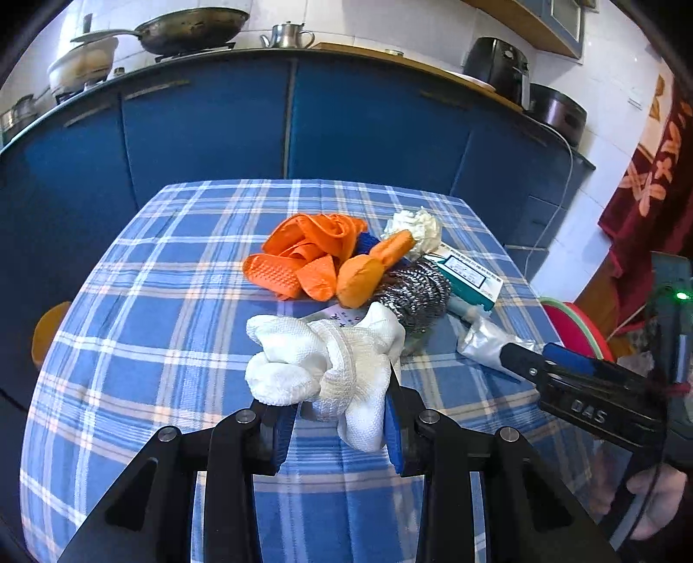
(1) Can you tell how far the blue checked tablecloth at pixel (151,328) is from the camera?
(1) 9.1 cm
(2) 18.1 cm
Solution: 2
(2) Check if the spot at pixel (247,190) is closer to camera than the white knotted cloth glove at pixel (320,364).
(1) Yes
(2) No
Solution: 2
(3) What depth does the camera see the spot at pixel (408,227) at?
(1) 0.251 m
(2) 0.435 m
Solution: 1
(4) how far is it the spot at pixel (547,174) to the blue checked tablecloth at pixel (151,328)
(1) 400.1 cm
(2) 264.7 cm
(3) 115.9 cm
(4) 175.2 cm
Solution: 3
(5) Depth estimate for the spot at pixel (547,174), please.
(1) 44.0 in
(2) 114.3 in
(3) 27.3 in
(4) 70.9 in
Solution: 3
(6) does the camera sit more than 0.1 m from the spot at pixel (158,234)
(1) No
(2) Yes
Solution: 2
